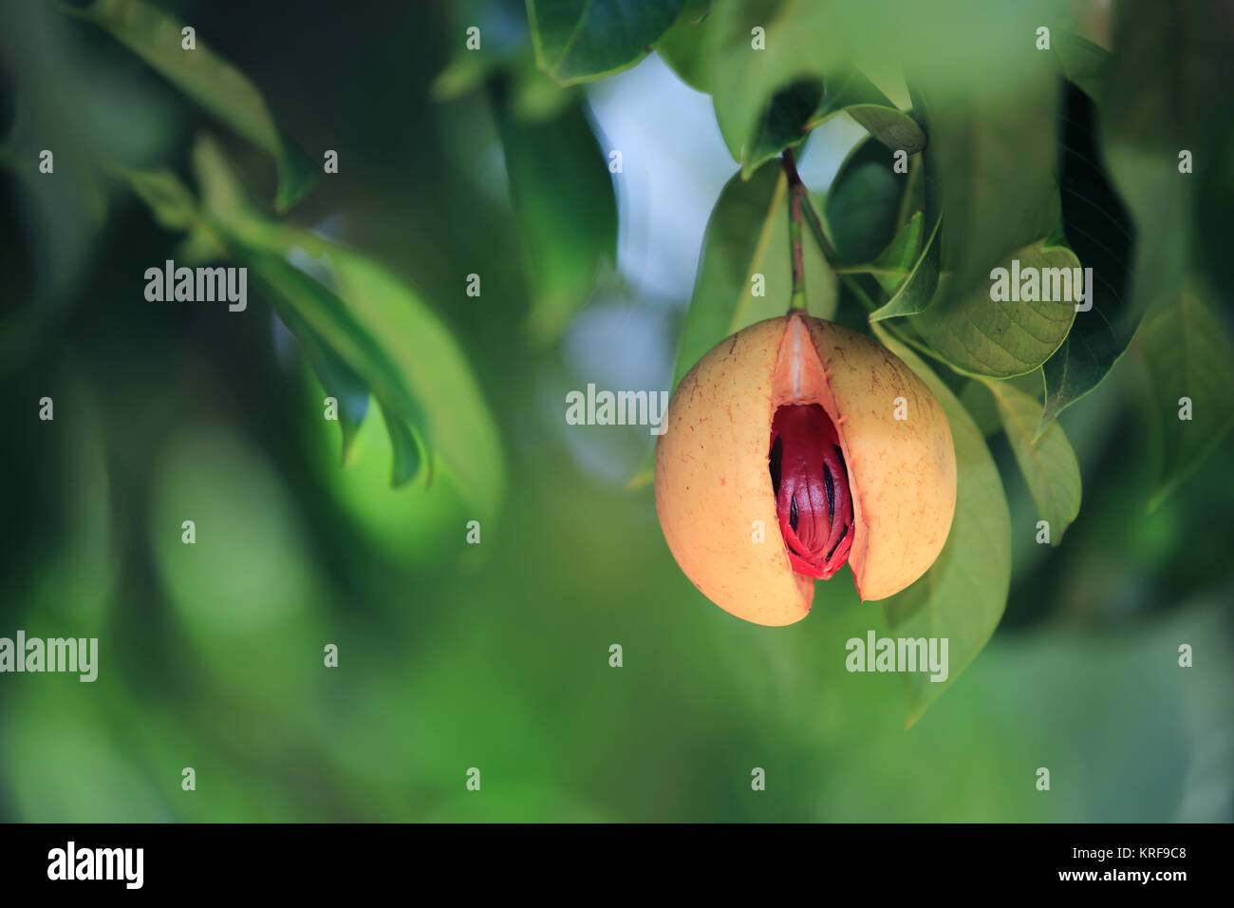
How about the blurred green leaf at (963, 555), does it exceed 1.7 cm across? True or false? true
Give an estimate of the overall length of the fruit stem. 3.6 cm
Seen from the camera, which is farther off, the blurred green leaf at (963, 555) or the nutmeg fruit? the blurred green leaf
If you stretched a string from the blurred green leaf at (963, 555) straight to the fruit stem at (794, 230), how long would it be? 9.4 cm
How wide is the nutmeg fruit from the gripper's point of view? 6.0 cm
